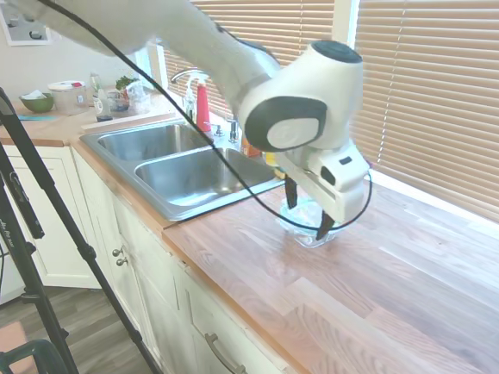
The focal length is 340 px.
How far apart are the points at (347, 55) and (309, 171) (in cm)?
18.7
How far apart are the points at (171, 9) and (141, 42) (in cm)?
4.5
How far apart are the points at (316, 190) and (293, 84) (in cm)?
20.4
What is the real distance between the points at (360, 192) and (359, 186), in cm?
1.0
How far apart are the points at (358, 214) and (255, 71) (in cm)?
26.9
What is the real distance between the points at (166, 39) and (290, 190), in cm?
34.8
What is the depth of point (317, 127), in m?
0.441
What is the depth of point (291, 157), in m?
0.602
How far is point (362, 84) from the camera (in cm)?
44.6
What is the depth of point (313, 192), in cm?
58.3
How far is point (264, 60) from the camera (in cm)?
46.0
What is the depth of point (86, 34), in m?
0.285
